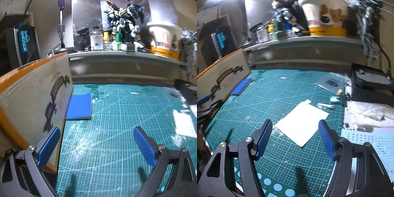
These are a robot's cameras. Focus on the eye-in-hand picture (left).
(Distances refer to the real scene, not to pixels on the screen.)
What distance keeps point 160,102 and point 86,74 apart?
35.6cm

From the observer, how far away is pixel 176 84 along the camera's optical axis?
1.128 ft

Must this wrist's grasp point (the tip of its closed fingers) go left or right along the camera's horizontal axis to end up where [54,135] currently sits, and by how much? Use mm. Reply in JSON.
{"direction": "left", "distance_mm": 46}

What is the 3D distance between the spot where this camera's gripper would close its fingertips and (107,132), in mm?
75

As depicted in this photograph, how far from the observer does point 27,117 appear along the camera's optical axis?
0.083 meters

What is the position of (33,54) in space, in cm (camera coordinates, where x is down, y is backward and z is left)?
(-23.9, -37.6, 34.9)

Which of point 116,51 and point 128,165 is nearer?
point 128,165

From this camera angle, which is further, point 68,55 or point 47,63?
point 68,55

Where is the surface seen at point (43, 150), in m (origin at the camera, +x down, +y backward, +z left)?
(0.045, -0.061, 0.048)

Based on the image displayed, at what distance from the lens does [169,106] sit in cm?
24.6

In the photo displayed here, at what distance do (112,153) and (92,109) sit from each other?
139mm

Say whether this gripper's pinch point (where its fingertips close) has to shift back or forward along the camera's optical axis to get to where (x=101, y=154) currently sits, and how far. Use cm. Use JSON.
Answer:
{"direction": "forward", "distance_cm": 2.1}

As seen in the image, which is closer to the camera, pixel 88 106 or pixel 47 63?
pixel 47 63

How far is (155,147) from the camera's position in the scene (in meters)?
0.064

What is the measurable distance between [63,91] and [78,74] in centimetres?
23.9

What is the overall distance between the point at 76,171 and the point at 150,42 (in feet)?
1.625

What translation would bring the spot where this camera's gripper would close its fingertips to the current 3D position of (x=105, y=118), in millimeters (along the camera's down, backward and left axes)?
(11, -100, -19)

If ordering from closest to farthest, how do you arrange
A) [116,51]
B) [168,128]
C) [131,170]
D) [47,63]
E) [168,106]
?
1. [131,170]
2. [47,63]
3. [168,128]
4. [168,106]
5. [116,51]

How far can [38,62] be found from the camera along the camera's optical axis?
0.382 ft

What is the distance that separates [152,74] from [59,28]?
52.3 cm

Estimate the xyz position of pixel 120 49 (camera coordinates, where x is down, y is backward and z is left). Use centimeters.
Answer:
(-19.5, -33.1, -8.8)

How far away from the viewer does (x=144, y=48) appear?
325mm

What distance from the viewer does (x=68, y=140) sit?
0.177m

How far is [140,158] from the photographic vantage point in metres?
0.132

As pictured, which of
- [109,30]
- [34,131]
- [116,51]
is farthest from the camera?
[109,30]

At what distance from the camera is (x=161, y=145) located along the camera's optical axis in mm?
63

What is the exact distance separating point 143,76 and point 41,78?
0.434 m
